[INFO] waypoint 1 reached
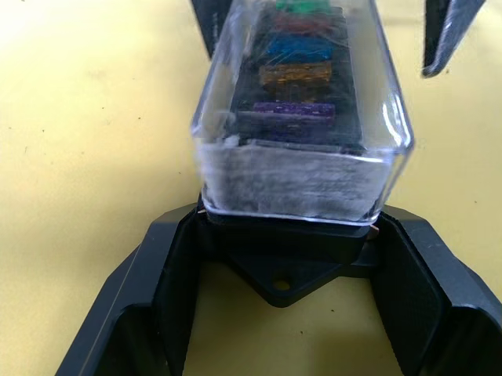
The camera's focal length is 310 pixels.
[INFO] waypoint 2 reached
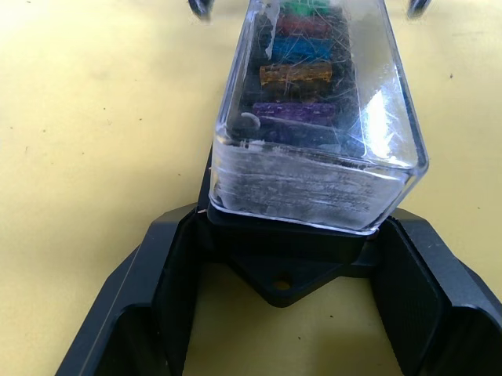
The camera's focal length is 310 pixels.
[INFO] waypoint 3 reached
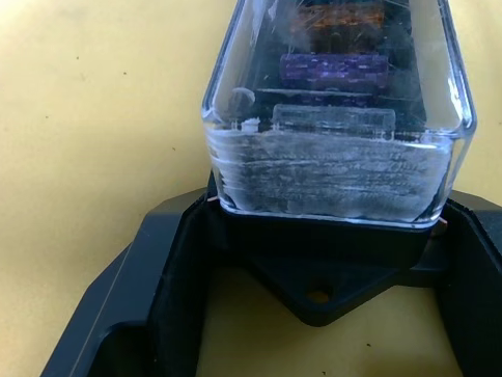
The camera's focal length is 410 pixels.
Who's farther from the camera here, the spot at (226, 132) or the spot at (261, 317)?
That's the spot at (261, 317).
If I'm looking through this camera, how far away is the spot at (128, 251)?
Approximately 2.7 inches.
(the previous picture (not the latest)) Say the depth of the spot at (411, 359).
Somewhere near 2.6 inches.
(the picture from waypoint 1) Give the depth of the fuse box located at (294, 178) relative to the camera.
Looks like 2.6 inches.
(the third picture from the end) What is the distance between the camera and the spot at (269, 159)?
Maybe 2.5 inches.
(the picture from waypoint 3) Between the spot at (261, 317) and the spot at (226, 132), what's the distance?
Estimated: 1.7 inches.
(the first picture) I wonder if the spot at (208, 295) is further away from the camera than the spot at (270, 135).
yes
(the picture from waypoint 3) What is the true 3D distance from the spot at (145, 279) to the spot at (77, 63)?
Just about 4.1 inches.
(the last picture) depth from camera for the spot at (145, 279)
Its depth is about 2.5 inches.
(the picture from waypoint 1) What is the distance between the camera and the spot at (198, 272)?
3.4 inches, roughly.
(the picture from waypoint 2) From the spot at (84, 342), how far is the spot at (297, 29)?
Approximately 3.7 inches.
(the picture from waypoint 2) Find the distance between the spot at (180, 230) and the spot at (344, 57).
Just about 2.5 inches.
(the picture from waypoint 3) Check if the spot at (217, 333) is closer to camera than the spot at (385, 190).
no
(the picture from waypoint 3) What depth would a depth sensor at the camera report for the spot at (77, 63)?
Its depth is about 5.5 inches.
